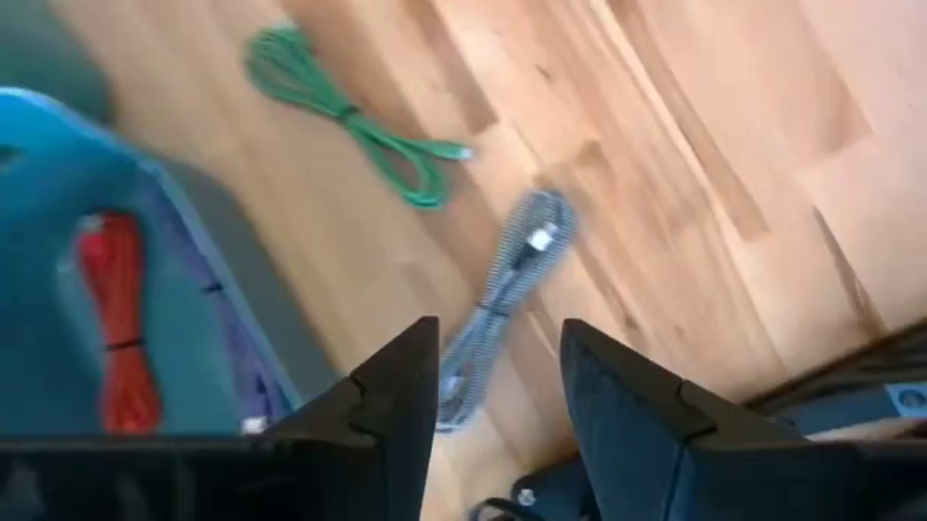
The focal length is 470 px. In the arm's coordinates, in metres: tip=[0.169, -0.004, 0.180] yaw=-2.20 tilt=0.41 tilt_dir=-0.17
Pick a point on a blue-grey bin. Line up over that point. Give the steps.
Blue-grey bin: at (73, 172)
Going straight down, the gripper lands at: (543, 300)
Offset right in the picture ≈ -0.275 m
Offset up in the picture ≈ 0.079 m
Picture right, in the arm's axes = (cos(yaw), sin(yaw)) = (cos(-2.20), sin(-2.20)) = (-0.589, -0.808)
Picture up, in the arm's axes = (-sin(yaw), cos(yaw)) = (0.808, -0.589)
Move = offset right * picture right + offset up * picture up = -0.275 * (-0.589, -0.808) + 0.079 * (0.808, -0.589) = (0.226, 0.176) m
Goal = tip + move = (0.169, -0.004) + (0.226, 0.176) = (0.395, 0.172) m
Length of the move = sqrt(0.226^2 + 0.176^2) = 0.286 m
Lined up already (within 0.02 m)? 0.286 >= 0.02, so no
